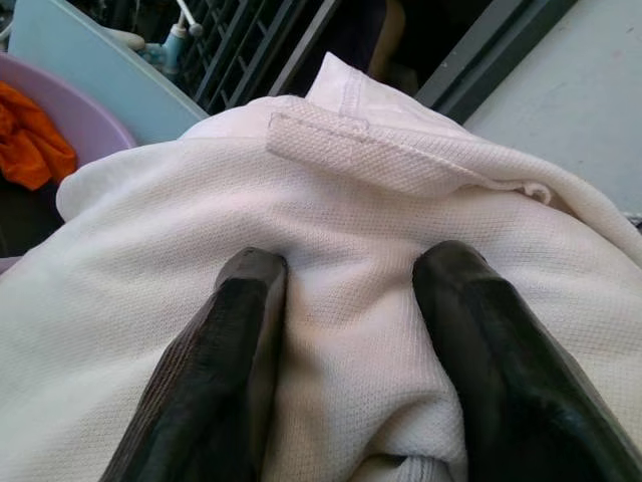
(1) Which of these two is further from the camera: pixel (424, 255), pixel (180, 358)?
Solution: pixel (424, 255)
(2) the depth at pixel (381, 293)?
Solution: around 0.088 meters
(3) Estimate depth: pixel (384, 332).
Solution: around 0.079 meters
